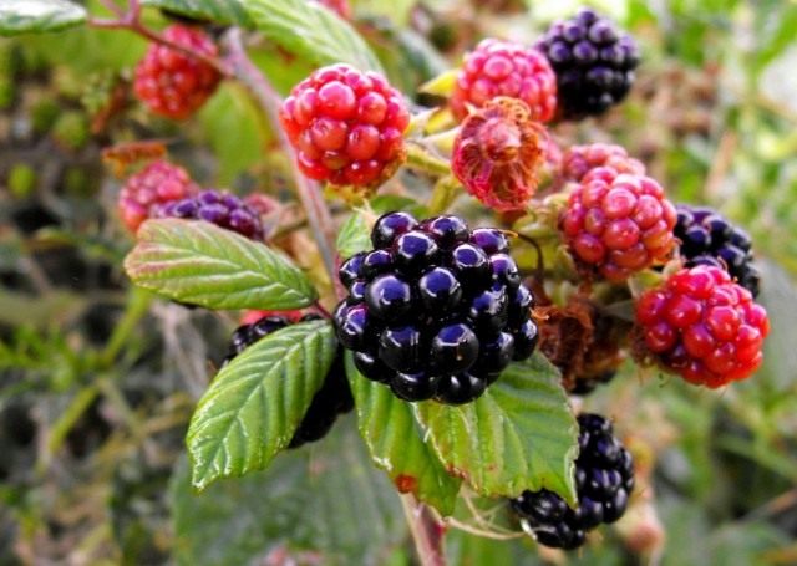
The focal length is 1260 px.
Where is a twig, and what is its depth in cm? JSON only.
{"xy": [300, 182], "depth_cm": 15.8}
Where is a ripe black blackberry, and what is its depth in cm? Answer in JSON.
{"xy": [433, 307], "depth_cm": 12.2}
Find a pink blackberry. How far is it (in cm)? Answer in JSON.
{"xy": [702, 326], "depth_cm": 14.1}
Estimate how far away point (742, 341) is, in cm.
14.0
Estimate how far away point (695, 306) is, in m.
0.141
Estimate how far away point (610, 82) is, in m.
0.175
